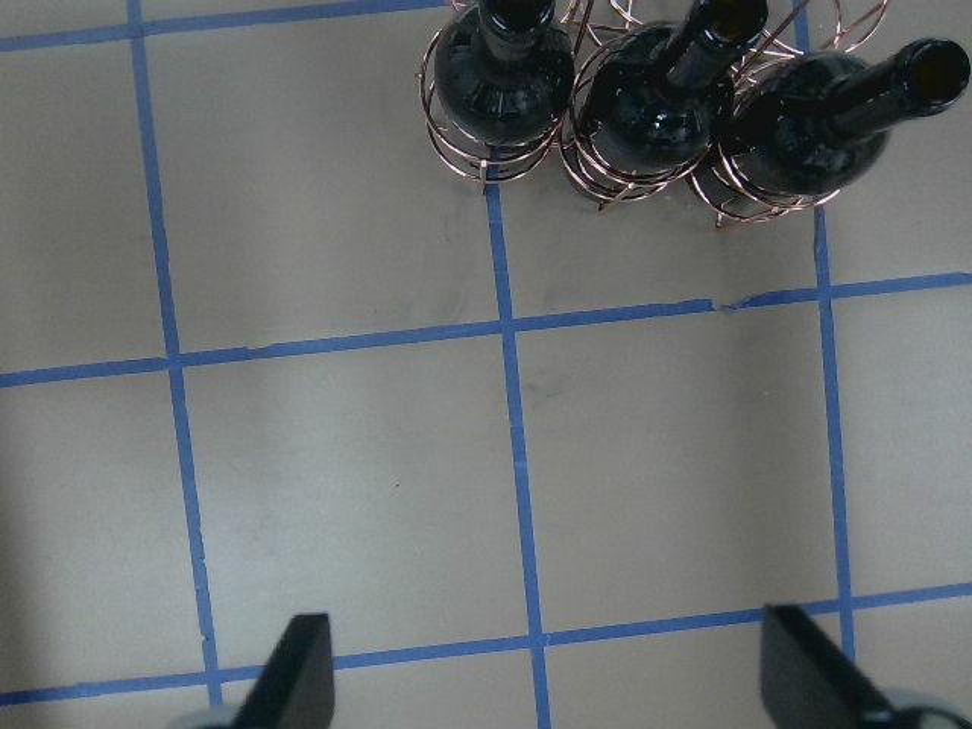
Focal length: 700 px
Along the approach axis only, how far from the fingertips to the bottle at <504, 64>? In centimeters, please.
16.8 centimeters
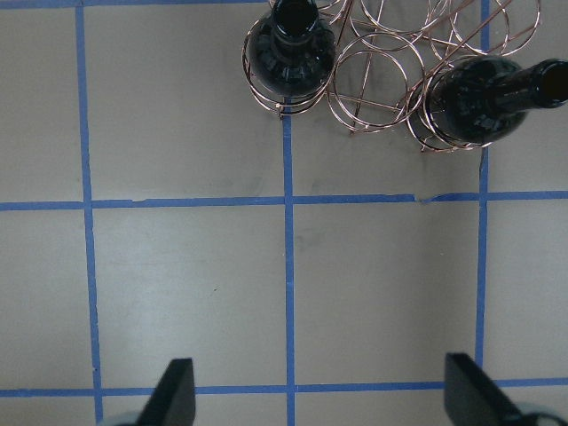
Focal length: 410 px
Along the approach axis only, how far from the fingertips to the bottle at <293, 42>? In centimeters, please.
9.7 centimeters
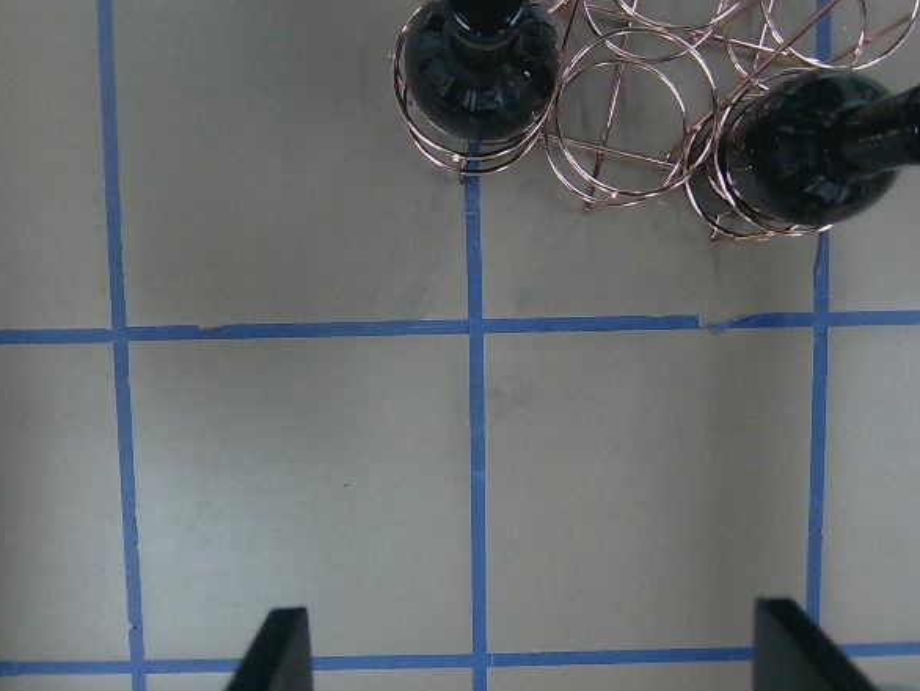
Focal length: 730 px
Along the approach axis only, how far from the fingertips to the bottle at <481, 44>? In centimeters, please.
9.6 centimeters
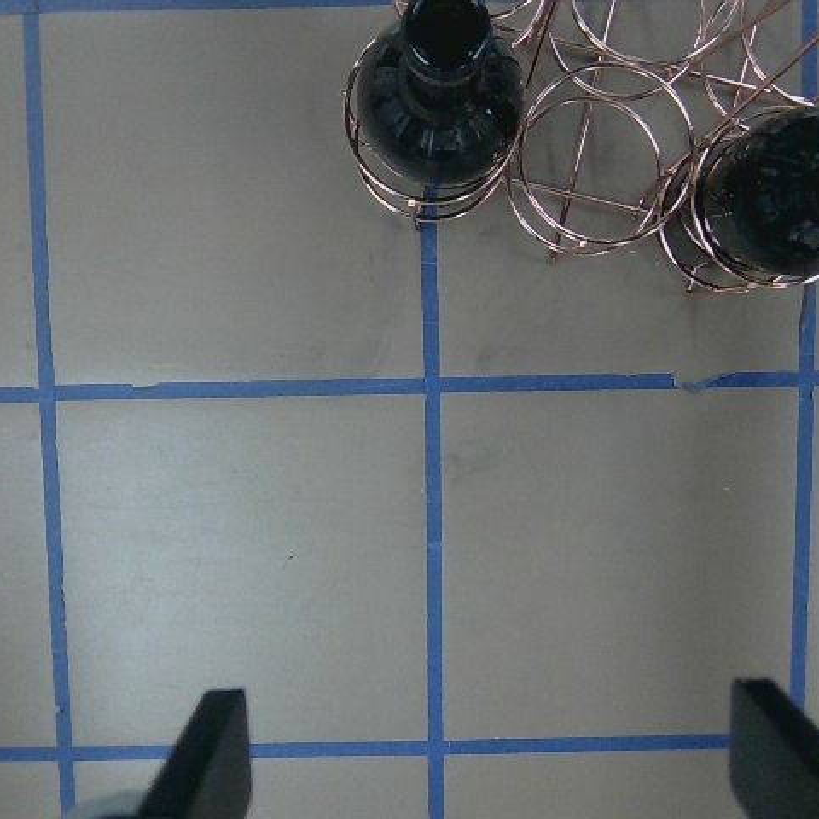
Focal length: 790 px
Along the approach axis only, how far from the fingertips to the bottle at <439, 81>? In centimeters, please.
9.9 centimeters
